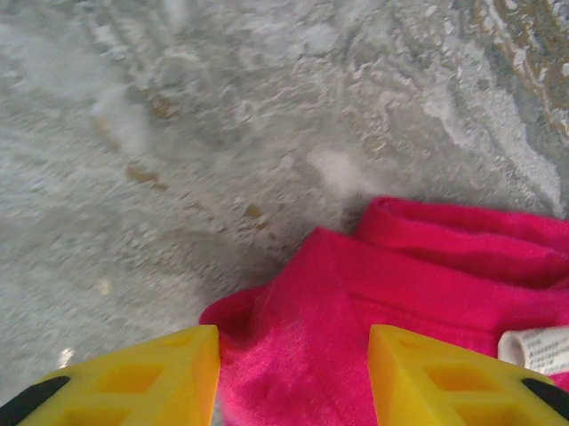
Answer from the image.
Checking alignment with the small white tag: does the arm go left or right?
Right.
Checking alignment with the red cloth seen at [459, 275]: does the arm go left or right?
Right.
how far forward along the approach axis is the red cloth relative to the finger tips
2.5 centimeters.
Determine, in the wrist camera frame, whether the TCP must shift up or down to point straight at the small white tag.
Down.
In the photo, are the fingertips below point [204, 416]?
No.
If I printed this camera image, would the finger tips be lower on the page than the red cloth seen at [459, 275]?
Yes.
